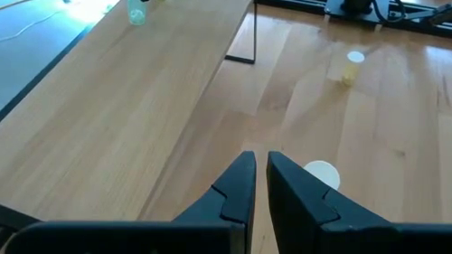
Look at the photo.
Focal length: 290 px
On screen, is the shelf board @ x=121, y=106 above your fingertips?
Yes.
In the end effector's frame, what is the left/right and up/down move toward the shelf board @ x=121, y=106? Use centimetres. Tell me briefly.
Shift 13.2 cm left and 4.2 cm down.
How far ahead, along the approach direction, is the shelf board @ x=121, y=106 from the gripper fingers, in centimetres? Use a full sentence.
The along-axis distance from the fingertips to the shelf board @ x=121, y=106 works out to 21.0 cm.
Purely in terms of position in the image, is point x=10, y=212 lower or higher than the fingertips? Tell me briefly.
In the image, point x=10, y=212 appears lower than the fingertips.
